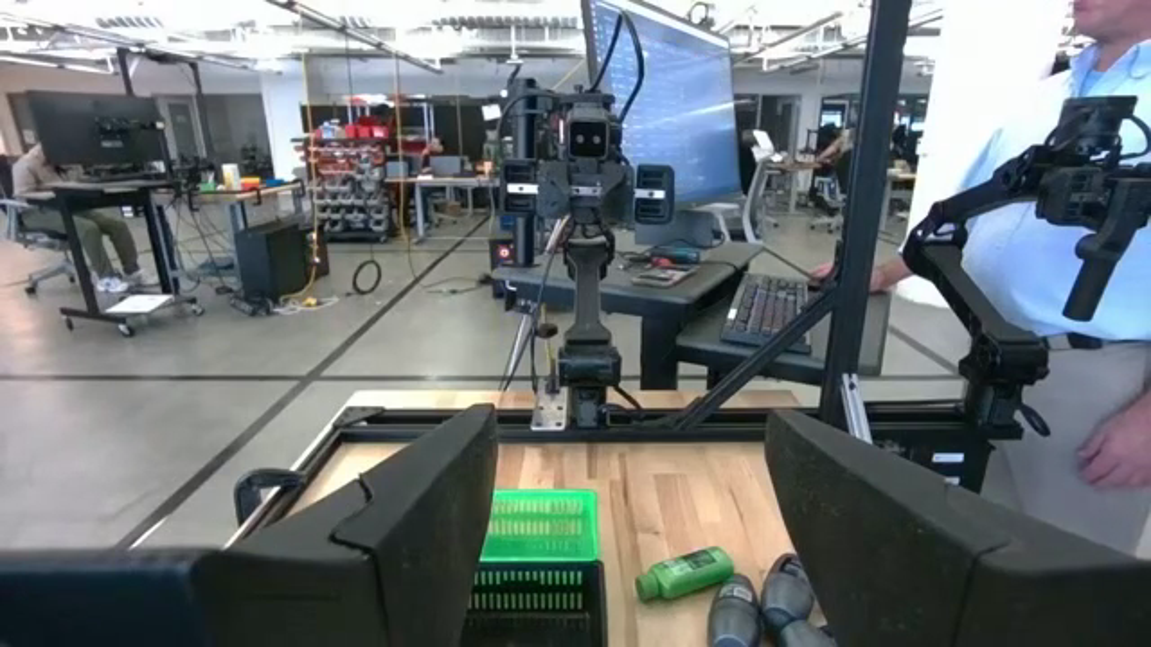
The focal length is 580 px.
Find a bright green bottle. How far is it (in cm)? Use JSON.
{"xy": [686, 574], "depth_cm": 54.8}
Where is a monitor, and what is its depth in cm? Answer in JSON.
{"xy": [90, 124], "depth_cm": 339.7}
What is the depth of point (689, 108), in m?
1.262
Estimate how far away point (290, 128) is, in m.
4.843
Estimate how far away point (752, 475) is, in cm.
74.0
